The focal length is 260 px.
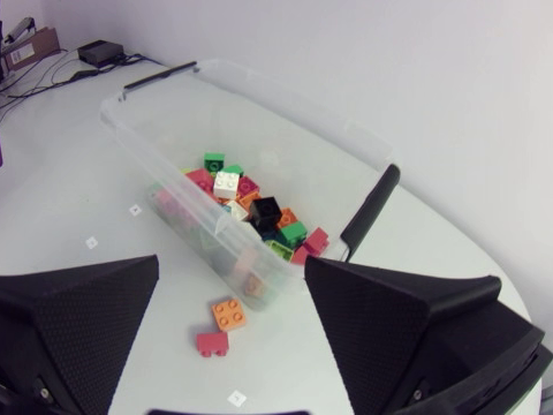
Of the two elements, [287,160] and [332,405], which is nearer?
[332,405]

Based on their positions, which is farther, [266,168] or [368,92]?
[368,92]

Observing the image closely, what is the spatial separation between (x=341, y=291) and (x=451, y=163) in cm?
46.2

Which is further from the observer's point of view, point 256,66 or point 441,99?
point 256,66

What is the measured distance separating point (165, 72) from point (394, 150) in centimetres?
27.8

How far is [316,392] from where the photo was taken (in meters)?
0.244

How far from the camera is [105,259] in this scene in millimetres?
292

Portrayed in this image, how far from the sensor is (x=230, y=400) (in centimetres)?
22.4

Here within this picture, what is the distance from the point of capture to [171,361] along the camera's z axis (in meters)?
0.238

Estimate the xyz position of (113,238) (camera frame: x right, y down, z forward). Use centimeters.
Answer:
(-22.6, 4.6, 31.5)

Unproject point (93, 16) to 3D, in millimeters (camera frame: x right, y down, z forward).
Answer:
(-812, -899, 750)

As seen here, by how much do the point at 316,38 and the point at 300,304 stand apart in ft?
1.485

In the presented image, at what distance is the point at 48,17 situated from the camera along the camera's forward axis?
3.445 ft

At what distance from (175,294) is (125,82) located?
644 mm

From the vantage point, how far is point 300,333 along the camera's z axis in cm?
28.7

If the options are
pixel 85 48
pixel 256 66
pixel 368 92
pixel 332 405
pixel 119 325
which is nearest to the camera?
pixel 119 325

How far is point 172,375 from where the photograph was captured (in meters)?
0.228

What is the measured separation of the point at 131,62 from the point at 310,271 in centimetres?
91.7

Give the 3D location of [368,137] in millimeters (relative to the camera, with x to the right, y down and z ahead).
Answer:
(97, -70, 254)

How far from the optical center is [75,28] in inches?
35.56

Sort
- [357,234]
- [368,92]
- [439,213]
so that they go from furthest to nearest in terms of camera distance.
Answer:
[439,213] → [368,92] → [357,234]

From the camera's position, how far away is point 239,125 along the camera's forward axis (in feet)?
1.165

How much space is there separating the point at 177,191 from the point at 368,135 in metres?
0.193
